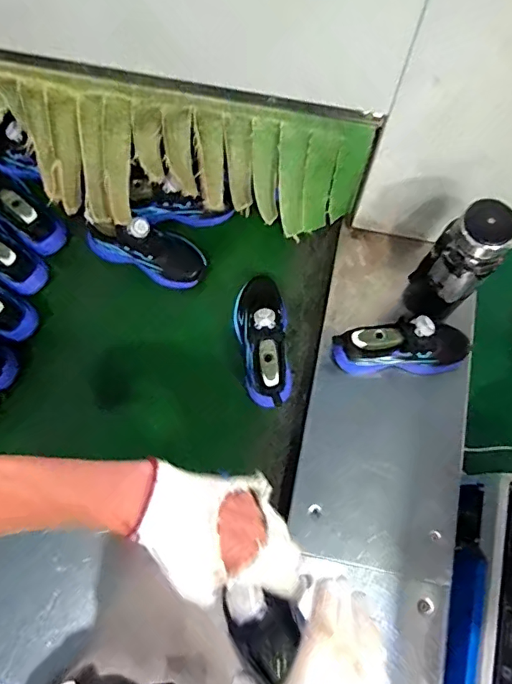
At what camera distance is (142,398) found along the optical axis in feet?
2.747

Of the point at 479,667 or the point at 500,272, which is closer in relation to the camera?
the point at 479,667

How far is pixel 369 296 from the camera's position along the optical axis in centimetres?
81.3

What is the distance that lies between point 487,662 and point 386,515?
0.265 metres

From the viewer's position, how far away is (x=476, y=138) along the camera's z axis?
605mm

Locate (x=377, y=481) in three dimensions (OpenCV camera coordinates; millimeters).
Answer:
(182, 206, 728)

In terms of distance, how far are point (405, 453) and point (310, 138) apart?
476 millimetres

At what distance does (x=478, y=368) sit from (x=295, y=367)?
95.9 cm

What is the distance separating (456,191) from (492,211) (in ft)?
0.415

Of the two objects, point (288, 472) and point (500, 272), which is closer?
point (288, 472)

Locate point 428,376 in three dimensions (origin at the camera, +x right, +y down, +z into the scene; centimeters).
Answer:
(26.9, 5.3, 75.9)

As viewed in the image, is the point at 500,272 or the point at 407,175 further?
the point at 500,272

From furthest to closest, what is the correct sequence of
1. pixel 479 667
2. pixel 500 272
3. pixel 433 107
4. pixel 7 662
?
pixel 500 272
pixel 479 667
pixel 7 662
pixel 433 107

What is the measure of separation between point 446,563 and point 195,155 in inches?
27.03

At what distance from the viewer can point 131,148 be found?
2.357 feet

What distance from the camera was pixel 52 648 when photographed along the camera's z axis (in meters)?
0.647

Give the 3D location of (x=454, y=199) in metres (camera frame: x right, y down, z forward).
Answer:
(0.287, -0.205, 0.705)

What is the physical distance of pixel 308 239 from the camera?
841 mm

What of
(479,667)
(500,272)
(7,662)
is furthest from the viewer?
(500,272)

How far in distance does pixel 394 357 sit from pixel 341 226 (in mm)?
266

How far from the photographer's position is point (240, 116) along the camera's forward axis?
66.7cm

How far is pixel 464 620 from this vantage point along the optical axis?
0.774m

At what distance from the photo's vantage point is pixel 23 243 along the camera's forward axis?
2.708 ft
